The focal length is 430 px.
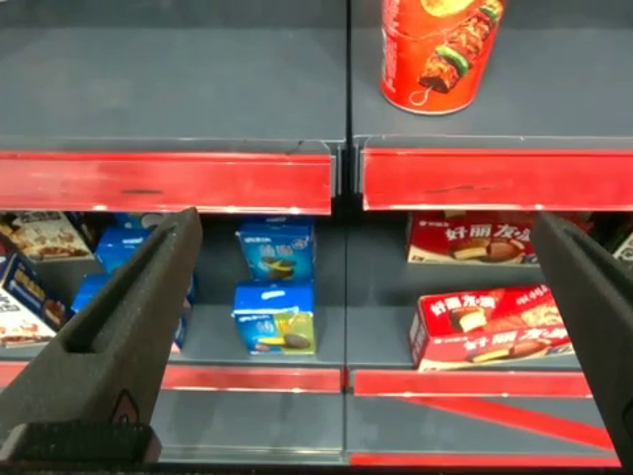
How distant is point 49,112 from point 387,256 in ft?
1.58

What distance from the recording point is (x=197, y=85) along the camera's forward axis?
309 millimetres

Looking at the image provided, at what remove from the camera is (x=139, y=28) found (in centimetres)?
36.1

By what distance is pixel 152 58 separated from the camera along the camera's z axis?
0.33 m

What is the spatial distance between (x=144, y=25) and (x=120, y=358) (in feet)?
1.19

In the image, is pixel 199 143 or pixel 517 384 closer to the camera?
pixel 199 143

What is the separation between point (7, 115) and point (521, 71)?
1.168 feet

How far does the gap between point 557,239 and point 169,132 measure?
0.795 ft

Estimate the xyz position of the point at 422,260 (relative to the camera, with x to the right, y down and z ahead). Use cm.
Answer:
(16.4, 3.5, 65.5)

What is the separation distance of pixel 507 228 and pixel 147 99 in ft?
1.57

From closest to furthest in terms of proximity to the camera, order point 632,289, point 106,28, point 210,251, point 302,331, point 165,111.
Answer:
point 632,289 → point 165,111 → point 106,28 → point 302,331 → point 210,251

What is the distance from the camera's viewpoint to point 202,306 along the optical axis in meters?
0.63

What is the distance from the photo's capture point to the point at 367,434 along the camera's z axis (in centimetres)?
83.6

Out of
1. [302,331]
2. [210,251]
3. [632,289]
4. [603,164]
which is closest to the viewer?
[632,289]

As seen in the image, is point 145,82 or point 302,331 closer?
point 145,82

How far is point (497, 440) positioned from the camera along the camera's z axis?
0.82m

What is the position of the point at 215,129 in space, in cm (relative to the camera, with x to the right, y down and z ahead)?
(-6.4, -6.9, 27.9)

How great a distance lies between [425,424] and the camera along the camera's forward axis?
2.754 feet

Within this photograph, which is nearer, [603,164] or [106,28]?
[603,164]

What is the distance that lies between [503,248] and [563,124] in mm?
385

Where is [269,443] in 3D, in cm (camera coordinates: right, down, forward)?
(-8.8, 39.3, 82.4)

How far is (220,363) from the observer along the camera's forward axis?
1.895 ft

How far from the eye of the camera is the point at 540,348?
52.9 cm
